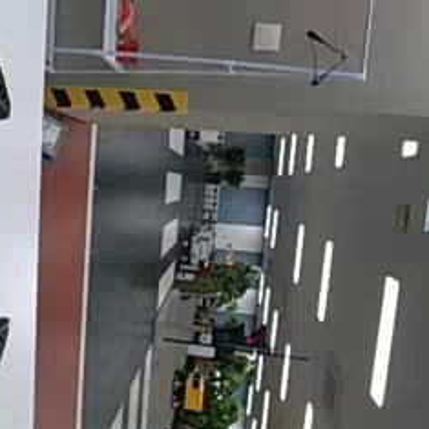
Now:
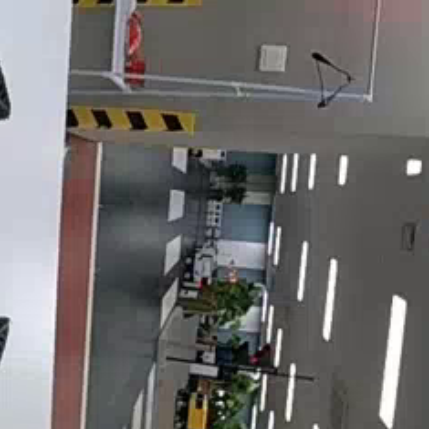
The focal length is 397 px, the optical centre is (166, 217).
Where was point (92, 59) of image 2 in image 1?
[83, 37]
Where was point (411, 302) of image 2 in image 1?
[404, 282]
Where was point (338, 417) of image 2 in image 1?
[331, 395]
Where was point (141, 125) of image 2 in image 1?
[134, 105]
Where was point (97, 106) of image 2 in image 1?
[90, 86]
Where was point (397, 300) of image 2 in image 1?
[389, 280]
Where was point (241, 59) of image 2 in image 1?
[236, 37]
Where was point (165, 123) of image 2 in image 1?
[158, 103]
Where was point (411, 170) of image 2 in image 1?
[407, 152]
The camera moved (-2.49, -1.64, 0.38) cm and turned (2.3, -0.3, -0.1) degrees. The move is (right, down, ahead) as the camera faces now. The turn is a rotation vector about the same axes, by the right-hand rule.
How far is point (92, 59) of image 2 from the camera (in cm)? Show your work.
Match in image 1: (83, 37)
Lens distortion: small
With the camera's turn undone = (83, 37) rotated by (-2.3, 0.3, 0.1) degrees = (87, 56)
Parallax in x = 87 - 92 = -5 px, too small to triangulate
Estimated depth ~ 205.0 cm
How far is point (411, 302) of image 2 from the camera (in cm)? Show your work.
Match in image 1: (404, 282)
Lens distortion: small
With the camera's turn undone = (404, 282) rotated by (-2.3, 0.3, 0.1) degrees = (408, 299)
Parallax in x = 408 - 411 = -3 px, too small to triangulate
Estimated depth ~ 350.4 cm
